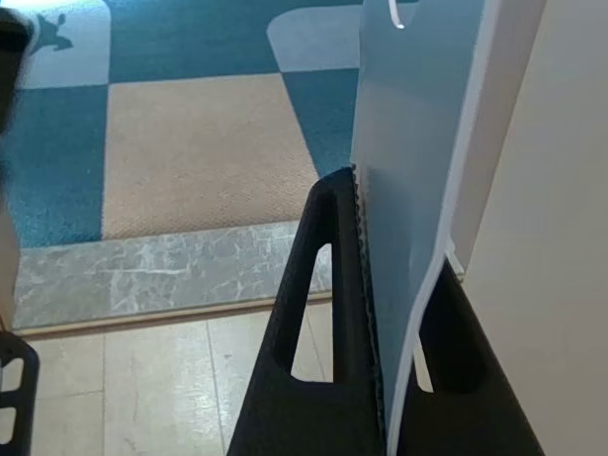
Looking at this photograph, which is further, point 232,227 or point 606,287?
point 232,227

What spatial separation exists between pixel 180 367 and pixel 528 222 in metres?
0.669

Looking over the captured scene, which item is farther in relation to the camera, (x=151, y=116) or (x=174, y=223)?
(x=151, y=116)

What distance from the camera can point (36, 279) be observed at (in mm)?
1309

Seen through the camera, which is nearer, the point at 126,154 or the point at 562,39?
the point at 562,39

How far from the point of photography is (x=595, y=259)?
675 millimetres

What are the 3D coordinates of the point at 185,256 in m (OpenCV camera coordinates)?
(-0.258, 0.062, 1.376)

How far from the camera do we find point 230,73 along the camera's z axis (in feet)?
6.499

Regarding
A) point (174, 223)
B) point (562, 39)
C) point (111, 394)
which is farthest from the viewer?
point (174, 223)

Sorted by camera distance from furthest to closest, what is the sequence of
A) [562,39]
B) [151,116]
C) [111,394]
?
1. [151,116]
2. [111,394]
3. [562,39]

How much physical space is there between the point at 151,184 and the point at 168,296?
378 mm

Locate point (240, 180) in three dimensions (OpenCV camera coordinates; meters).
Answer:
(-0.160, -0.117, 1.592)

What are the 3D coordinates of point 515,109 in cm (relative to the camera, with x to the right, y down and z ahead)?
(34.0, -19.1, 103.3)

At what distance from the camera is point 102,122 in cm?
176.0

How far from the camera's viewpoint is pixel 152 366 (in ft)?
3.881

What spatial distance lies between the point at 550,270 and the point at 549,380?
0.446ft

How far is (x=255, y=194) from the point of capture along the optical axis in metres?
1.554

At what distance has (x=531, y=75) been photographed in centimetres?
96.2

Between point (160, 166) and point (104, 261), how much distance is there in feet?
1.166

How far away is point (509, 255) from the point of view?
1000mm

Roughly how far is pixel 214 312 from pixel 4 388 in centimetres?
74.5

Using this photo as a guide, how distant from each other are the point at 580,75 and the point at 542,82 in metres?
0.146

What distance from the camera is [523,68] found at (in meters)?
1.019
